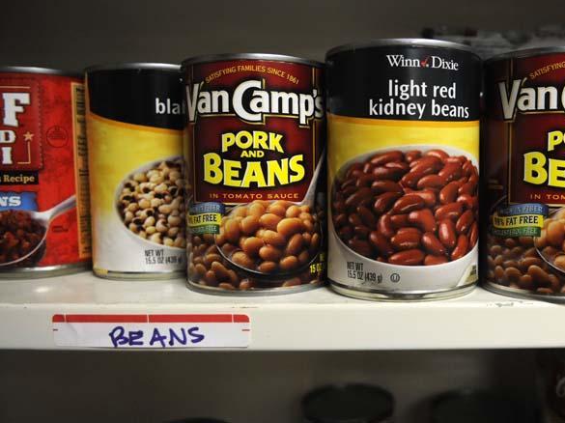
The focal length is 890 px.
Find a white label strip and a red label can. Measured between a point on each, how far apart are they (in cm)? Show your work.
White label strip: at (153, 329), depth ≈ 39.0 cm
Red label can: at (562, 172), depth ≈ 39.1 cm
Offset in the image plane ≈ 19.3 cm
Depth offset = 39.1 − 39.0 = 0.1 cm
Total distance = √(offset in the image plane² + depth offset²) = √(19.3² + 0.1²) = 19.3 cm
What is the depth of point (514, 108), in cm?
39.9
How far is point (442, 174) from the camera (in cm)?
39.5
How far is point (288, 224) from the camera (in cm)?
40.8
